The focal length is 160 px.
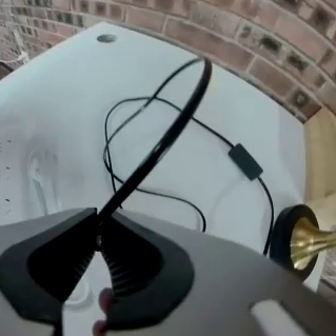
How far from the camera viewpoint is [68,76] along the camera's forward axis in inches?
9.27

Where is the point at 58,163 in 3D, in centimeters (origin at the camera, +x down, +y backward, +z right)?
(0.0, -18.3, -14.6)

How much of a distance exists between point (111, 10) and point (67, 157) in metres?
0.47

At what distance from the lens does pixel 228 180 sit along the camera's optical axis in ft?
0.87

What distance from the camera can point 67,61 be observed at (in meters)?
0.25

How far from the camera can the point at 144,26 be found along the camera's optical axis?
0.34 metres

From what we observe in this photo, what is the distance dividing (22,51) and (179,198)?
1.28 meters

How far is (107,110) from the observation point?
0.780ft

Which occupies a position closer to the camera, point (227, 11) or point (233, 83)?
point (227, 11)

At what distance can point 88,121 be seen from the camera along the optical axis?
0.22 meters

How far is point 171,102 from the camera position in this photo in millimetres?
282

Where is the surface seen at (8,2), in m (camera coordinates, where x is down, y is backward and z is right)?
(-0.860, -0.244, -0.741)

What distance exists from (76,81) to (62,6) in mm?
452

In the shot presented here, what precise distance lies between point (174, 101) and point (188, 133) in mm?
69

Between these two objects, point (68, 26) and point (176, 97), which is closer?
point (176, 97)

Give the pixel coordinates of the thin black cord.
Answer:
[180, 123]

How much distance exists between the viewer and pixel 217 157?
0.27 metres

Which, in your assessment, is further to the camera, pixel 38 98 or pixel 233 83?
pixel 233 83
